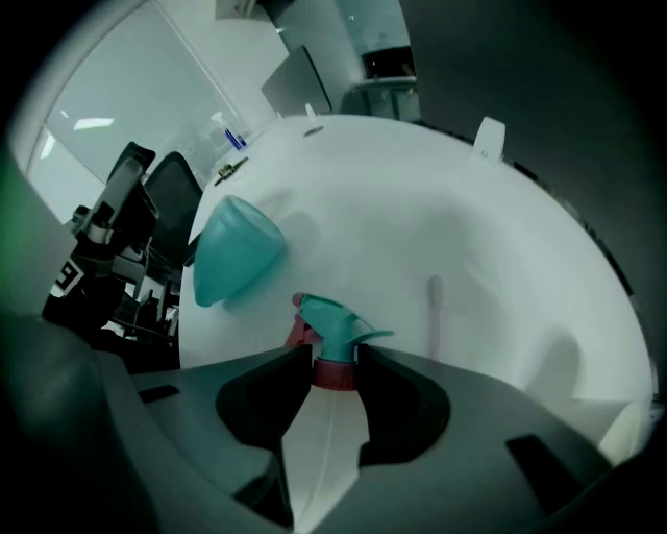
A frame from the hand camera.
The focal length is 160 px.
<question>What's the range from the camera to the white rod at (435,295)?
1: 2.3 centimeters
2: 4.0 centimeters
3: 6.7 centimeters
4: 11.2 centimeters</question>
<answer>4</answer>
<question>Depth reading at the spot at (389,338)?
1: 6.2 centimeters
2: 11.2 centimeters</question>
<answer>2</answer>
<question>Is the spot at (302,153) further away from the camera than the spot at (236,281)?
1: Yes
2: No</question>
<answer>1</answer>
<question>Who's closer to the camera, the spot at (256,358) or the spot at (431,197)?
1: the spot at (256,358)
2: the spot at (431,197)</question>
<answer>1</answer>
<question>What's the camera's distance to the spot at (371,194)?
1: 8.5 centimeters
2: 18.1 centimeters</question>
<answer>2</answer>
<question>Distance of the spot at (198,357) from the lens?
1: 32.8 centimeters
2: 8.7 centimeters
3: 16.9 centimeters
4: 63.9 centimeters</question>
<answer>3</answer>
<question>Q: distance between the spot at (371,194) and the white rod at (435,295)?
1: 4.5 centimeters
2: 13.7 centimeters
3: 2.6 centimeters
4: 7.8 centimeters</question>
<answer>2</answer>
